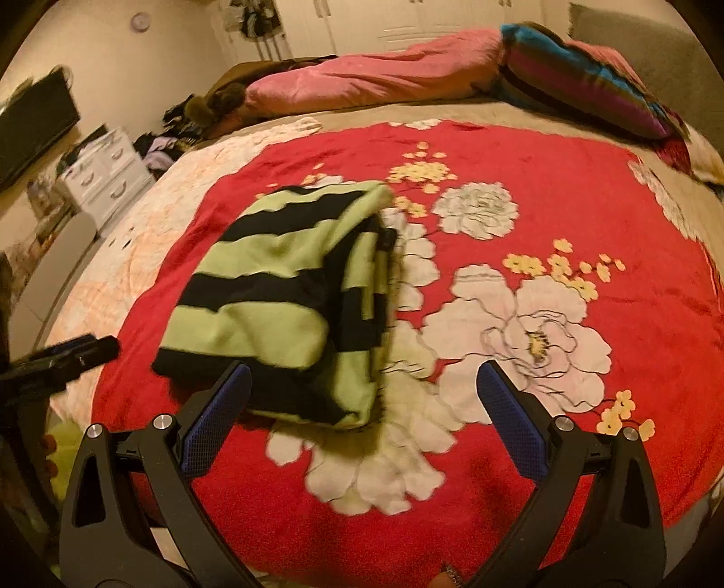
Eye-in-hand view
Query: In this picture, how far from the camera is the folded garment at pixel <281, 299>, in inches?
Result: 7.3 in.
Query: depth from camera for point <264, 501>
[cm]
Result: 14.9 cm.
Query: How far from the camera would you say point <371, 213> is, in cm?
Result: 20.7 cm.
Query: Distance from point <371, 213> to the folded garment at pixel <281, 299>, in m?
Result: 0.093 m.
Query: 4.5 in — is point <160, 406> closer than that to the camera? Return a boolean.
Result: False
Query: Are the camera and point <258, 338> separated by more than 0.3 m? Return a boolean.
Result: False
